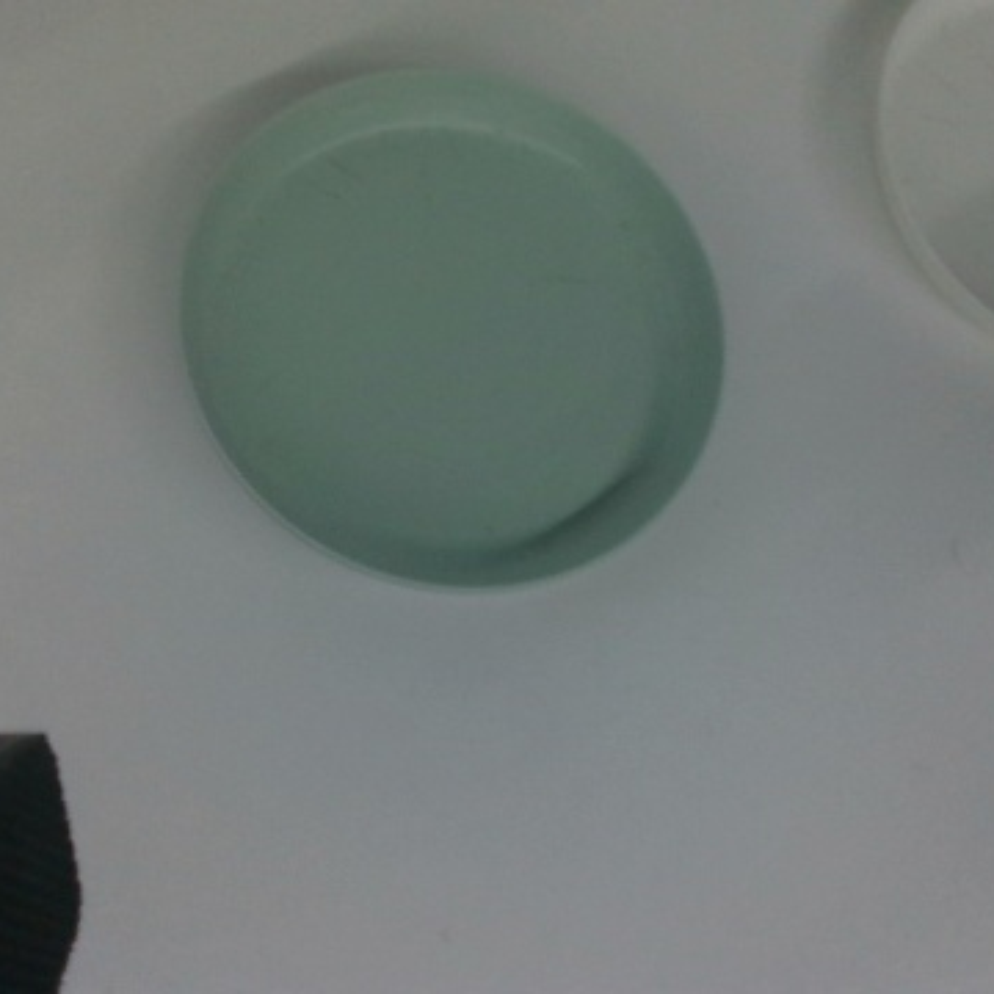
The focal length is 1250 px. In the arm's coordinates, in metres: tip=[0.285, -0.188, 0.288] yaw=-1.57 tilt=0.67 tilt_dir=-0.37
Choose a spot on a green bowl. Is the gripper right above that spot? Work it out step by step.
Green bowl: pixel (451, 327)
Spot straight below the gripper: (280, 829)
Gap right in the picture ~ 0.058 m
Gap up in the picture ~ 0.171 m
Picture right, in the arm's axes = (cos(yaw), sin(yaw)) = (cos(-1.57), sin(-1.57)) = (0.001, -1.000)
Picture up, in the arm's axes = (-sin(yaw), cos(yaw)) = (1.000, 0.001)
Move = gap right * picture right + gap up * picture up = 0.058 * (0.001, -1.000) + 0.171 * (1.000, 0.001) = (0.171, -0.058) m
Target = tip + move = (0.285, -0.188) + (0.171, -0.058) = (0.456, -0.246) m
Length of the move = sqrt(0.171**2 + (-0.058)**2) = 0.181 m
Lined up (within 0.02 m)? 0.181 >= 0.02, so no
